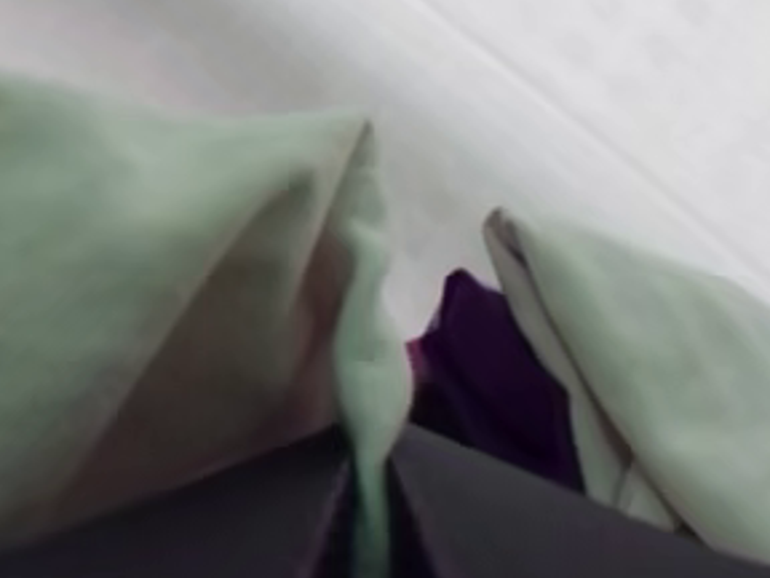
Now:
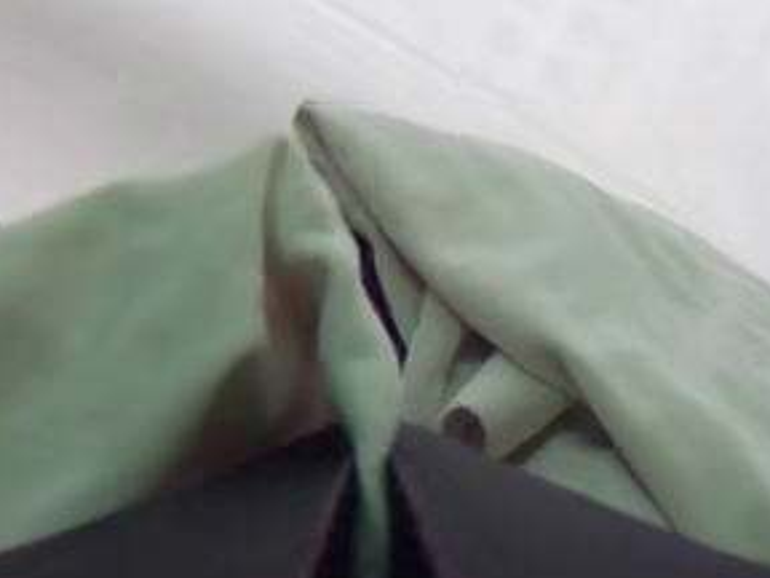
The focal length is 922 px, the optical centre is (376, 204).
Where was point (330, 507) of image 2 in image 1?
on the gripper
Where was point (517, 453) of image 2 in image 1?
out of view
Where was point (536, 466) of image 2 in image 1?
out of view
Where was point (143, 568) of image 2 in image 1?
on the gripper
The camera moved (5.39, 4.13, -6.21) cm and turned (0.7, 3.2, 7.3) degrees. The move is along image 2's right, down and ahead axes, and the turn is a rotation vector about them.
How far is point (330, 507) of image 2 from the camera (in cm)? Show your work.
Same point in image 1: it moves with the camera, so can't triangulate
Depth by eye ≈ 7.2 cm
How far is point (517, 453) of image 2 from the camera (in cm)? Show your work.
Same point in image 1: out of view, so can't triangulate
Depth by eye ≈ 27.8 cm
